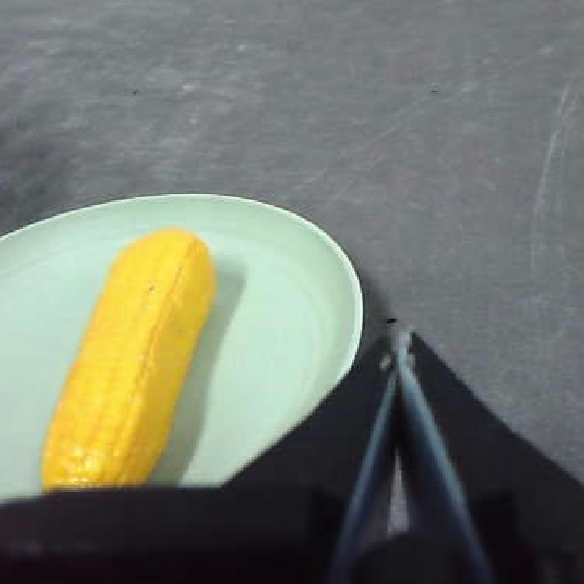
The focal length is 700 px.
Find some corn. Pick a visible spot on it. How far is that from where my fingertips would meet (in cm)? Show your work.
Where the fingertips would meet: pixel (398, 351), depth ≈ 13.4 cm
Corn: pixel (110, 428), depth ≈ 22.6 cm
Ahead = object depth - fingertip depth = 22.6 - 13.4 = 9.2 cm
Right of the fingertips ≈ -9.2 cm
Down from the fingertips ≈ 4.2 cm
Distance = √(ahead² + right² + down²) = √(9.2² + (-9.2)² + 4.2²) = 13.7 cm
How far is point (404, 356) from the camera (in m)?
0.119
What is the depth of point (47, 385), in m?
0.286
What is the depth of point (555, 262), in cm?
34.3
